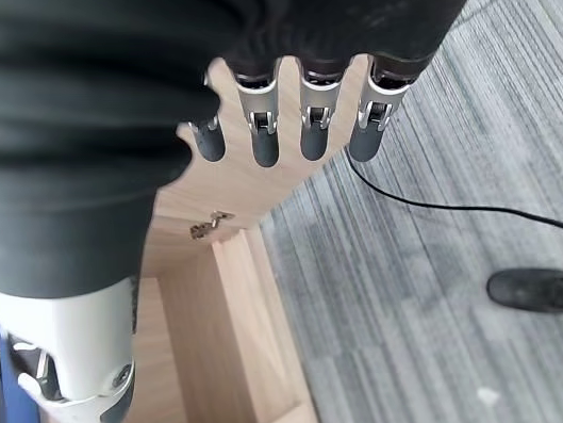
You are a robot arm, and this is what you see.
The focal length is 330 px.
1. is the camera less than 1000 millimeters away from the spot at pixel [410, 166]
yes
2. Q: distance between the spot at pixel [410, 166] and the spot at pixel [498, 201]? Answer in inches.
6.1 inches
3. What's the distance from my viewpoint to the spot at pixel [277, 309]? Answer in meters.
0.752 meters
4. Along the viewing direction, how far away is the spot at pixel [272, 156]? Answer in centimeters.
18.0 centimeters
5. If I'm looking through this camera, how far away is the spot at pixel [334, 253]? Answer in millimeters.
728 millimeters
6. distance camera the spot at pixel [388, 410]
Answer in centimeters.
63.6 centimeters
